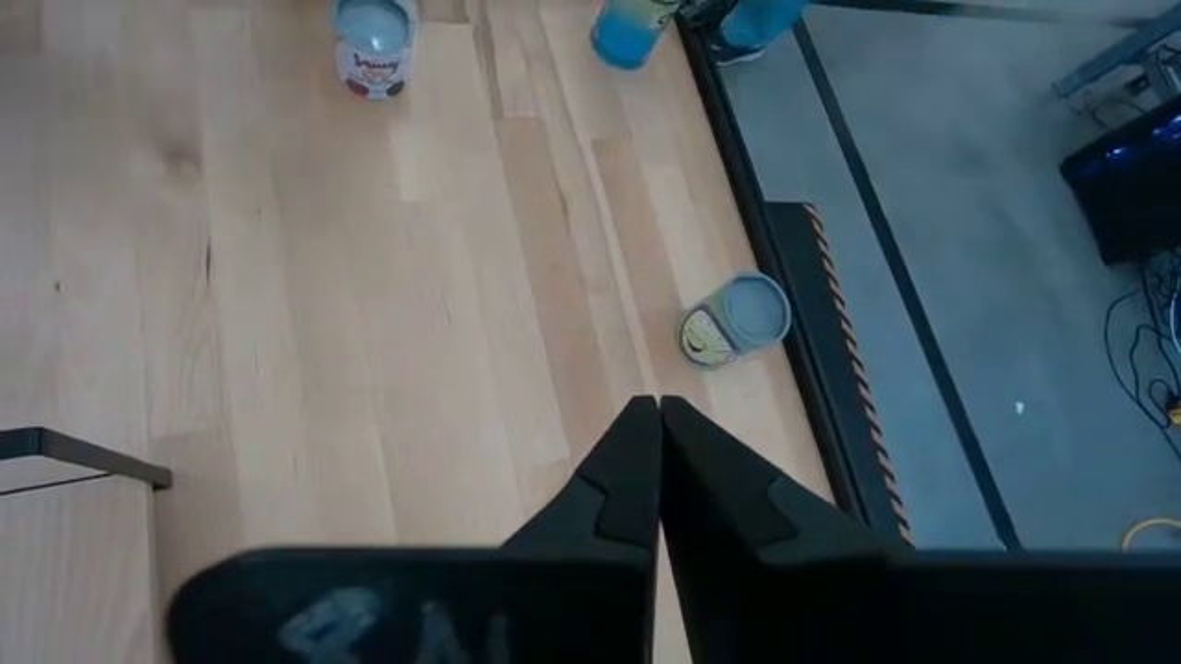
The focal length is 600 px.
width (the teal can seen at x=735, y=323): 2.2 in.
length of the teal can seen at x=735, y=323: 3.9 in.
